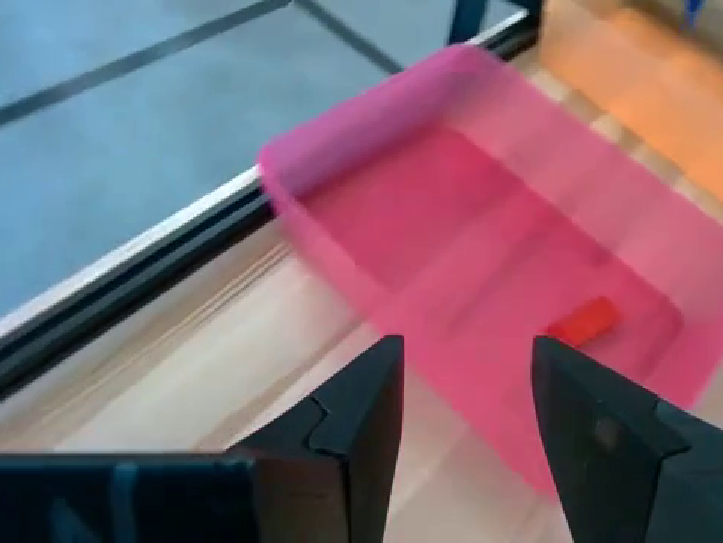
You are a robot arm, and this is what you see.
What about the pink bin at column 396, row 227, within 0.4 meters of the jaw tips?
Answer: yes
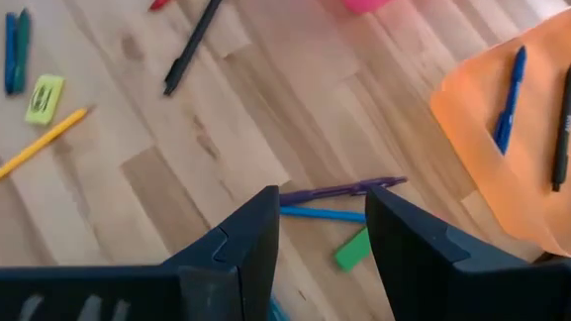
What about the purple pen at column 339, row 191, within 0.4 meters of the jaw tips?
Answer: yes
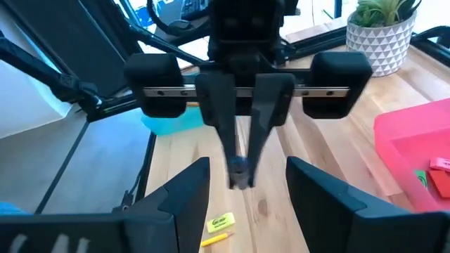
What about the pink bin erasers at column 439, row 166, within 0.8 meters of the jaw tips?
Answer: yes
